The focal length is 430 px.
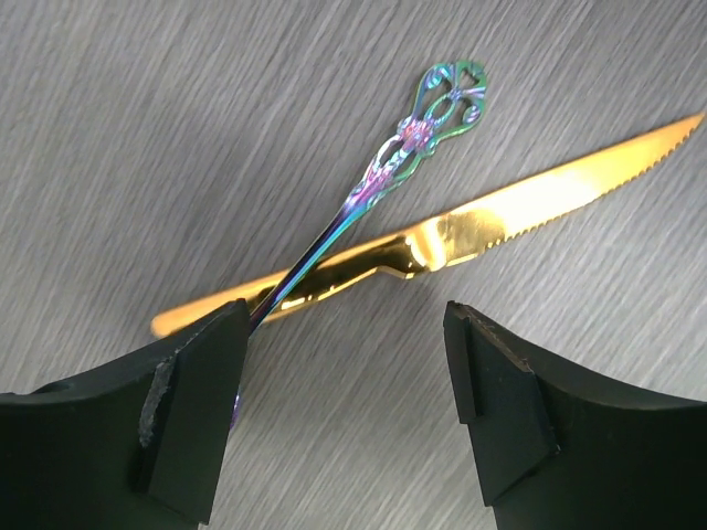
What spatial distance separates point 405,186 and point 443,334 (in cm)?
6.0

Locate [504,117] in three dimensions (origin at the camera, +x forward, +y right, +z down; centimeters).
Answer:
(15.8, 5.5, -5.4)

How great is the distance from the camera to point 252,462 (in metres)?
0.184

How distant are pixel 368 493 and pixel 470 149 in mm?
147

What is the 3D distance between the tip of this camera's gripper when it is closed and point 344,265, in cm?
2.5

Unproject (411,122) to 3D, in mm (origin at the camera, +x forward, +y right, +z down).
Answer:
(159, 21, -53)

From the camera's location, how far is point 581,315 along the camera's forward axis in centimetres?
16.7

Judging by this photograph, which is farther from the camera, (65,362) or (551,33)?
(65,362)

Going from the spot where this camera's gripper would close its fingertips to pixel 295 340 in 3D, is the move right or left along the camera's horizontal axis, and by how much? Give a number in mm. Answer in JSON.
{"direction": "left", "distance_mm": 21}

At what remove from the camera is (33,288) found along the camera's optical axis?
17.9cm

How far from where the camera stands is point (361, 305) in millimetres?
171

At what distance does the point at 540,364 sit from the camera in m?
0.092

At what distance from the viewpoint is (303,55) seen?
0.523 feet

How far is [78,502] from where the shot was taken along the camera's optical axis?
0.065 m

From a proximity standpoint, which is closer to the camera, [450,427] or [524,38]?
[524,38]

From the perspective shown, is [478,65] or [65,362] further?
[65,362]

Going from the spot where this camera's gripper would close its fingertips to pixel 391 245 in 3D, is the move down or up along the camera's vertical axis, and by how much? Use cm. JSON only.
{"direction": "up", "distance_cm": 2.5}

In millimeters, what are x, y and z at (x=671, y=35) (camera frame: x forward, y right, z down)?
(151, 112, -81)

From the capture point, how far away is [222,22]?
0.159m

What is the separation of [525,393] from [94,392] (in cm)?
8.0

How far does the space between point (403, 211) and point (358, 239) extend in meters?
0.020

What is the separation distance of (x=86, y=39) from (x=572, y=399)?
198mm

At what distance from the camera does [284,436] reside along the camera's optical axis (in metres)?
0.181

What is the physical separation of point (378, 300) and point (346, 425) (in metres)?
0.055

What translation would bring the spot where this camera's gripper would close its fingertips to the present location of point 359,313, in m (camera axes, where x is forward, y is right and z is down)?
(0.023, 0.005, 0.001)
